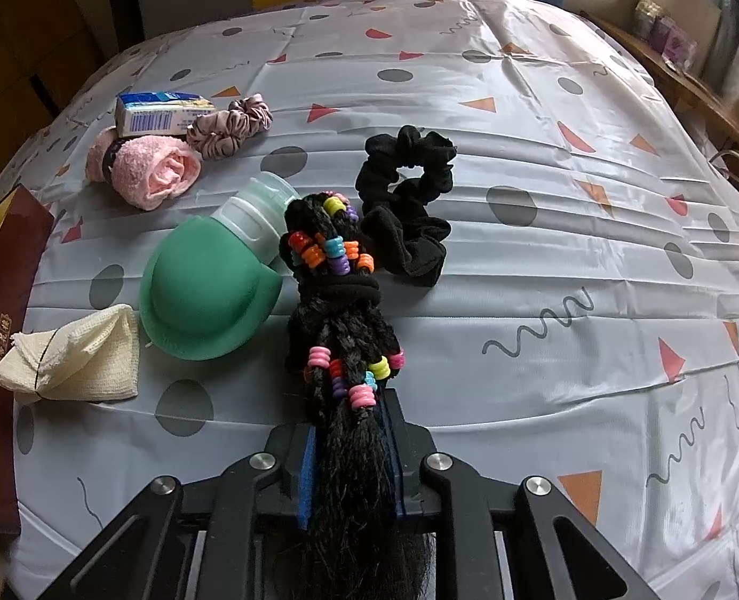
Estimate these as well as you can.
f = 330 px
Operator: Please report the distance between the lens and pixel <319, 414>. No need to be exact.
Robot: I'd estimate 0.10 metres.
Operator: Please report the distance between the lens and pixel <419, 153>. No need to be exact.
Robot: I'd estimate 0.14 metres.
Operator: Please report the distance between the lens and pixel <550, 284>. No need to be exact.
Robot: I'd estimate 0.15 metres.
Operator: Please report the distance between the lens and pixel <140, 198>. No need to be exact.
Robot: I'd estimate 0.16 metres.
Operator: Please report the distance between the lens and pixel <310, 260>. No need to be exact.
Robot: I'd estimate 0.11 metres.
